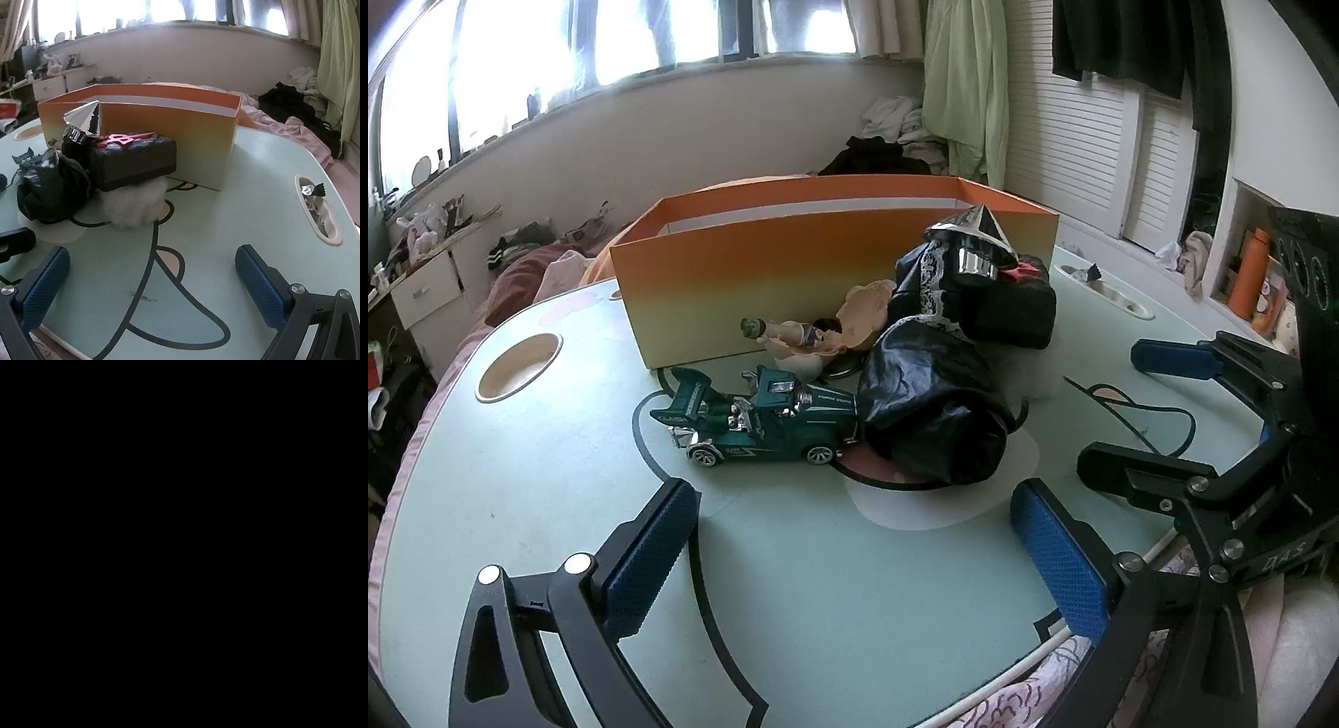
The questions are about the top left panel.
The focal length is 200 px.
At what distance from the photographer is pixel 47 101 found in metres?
0.207

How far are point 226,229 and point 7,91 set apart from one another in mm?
2165

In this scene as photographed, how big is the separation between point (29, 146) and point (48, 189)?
0.666 ft

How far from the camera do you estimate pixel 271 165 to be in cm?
22.6

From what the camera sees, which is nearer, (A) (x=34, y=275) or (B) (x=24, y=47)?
(A) (x=34, y=275)

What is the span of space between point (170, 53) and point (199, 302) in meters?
1.571

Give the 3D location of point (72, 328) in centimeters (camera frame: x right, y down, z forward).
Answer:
(-5.4, 7.8, 6.9)

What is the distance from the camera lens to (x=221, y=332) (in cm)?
7.8

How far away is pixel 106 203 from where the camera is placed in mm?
120

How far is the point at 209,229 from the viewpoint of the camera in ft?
0.452

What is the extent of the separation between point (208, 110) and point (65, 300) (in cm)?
26.1

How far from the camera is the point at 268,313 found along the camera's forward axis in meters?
0.064

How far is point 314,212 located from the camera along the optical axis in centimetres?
16.2

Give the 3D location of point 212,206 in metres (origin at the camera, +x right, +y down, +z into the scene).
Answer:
(0.027, 0.021, 0.159)

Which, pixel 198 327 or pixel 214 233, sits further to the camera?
pixel 214 233

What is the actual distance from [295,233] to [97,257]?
0.152 meters

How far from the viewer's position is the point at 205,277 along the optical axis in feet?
0.348

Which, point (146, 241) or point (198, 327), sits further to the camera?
point (146, 241)

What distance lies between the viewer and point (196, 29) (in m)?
1.131

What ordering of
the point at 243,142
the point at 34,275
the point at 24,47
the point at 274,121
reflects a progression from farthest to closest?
the point at 24,47, the point at 274,121, the point at 243,142, the point at 34,275

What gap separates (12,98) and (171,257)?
2.091m

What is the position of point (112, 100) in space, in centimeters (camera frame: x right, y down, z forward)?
(-10.6, -13.3, 29.1)

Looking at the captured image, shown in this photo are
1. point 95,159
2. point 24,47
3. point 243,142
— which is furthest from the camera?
point 24,47
